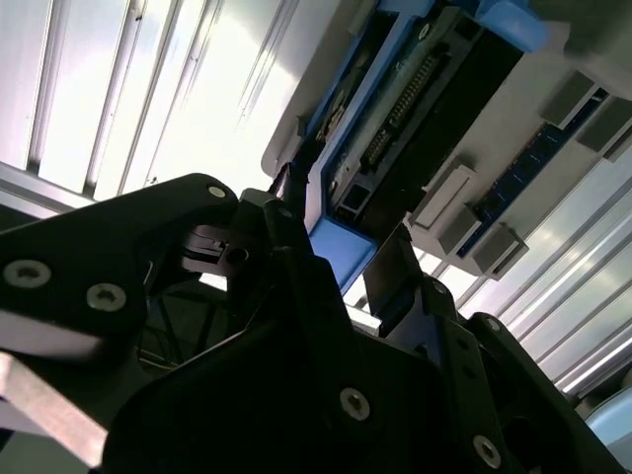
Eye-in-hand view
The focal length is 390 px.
Query: Which is at a greater distance from the camera, the spot at pixel (341, 188) or the spot at pixel (131, 21)? Tell me briefly.
Result: Farther: the spot at pixel (131, 21)
Query: Tell me the distance between the camera and the spot at pixel (21, 297). Tell me briefly.
Result: The depth is 5.8cm.
Query: Estimate depth: the spot at pixel (336, 354). Tell me briefly.
Result: Approximately 7.3cm.
Query: Which is nearer in depth, the spot at pixel (407, 327) or the spot at pixel (609, 215)? Tell me briefly.
Result: The spot at pixel (407, 327) is the nearer one.
